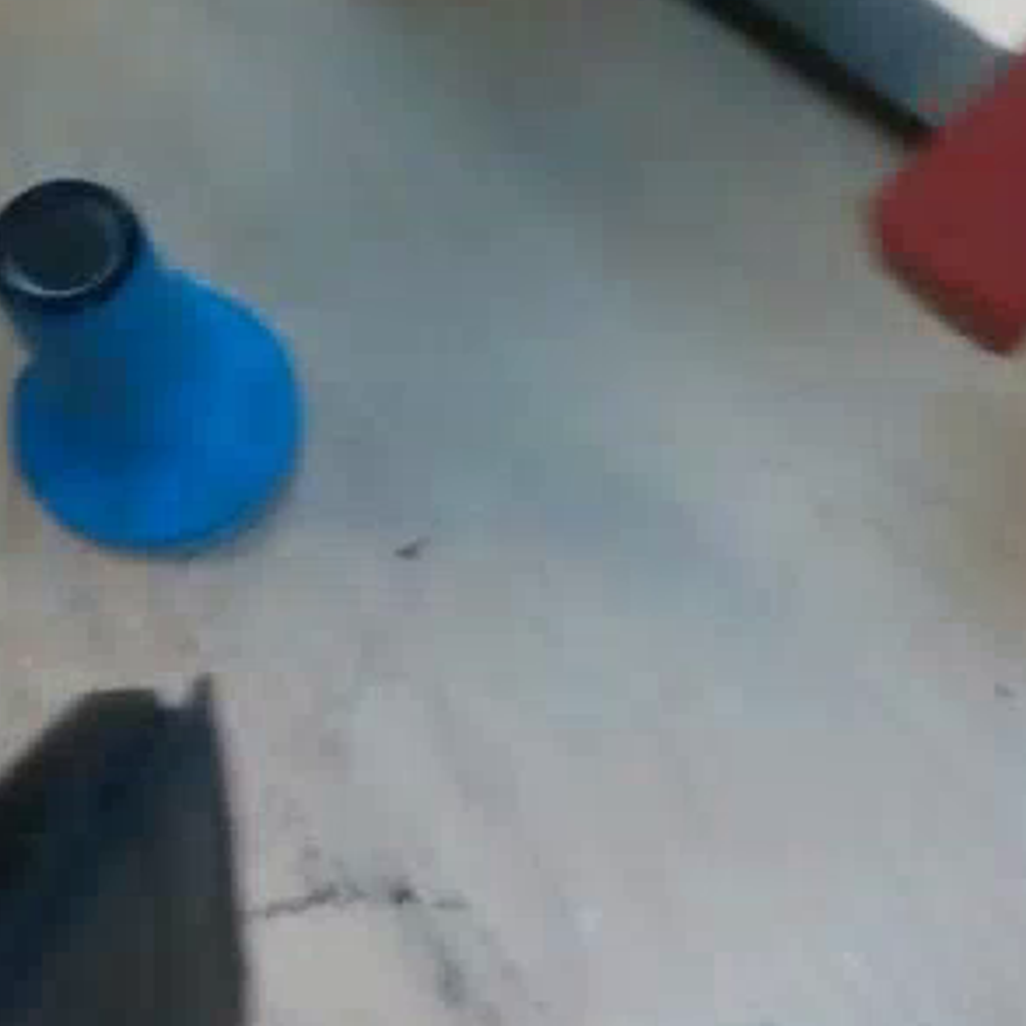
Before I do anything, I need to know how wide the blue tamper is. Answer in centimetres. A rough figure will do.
From the image, the width of the blue tamper is estimated at 5 centimeters.
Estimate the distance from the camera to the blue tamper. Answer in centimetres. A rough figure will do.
The camera depth at the blue tamper is 35 centimeters.
